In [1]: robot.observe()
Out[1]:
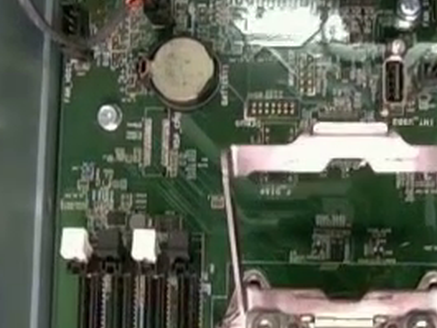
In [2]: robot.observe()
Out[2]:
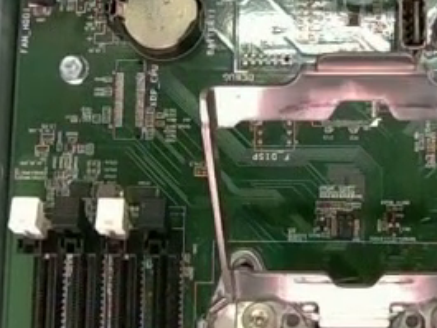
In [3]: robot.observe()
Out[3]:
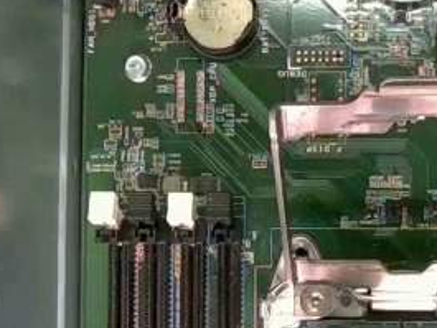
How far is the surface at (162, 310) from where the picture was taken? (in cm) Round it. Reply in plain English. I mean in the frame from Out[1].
The depth of the surface at (162, 310) is 20 centimeters.
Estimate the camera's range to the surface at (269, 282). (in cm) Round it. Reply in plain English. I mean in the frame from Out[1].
The surface at (269, 282) is at a depth of 20 centimeters.
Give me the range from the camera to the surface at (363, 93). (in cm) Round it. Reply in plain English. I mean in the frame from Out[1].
The z-distance from the camera to the surface at (363, 93) is 20 centimeters.
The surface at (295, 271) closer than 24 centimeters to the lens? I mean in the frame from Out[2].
Yes.
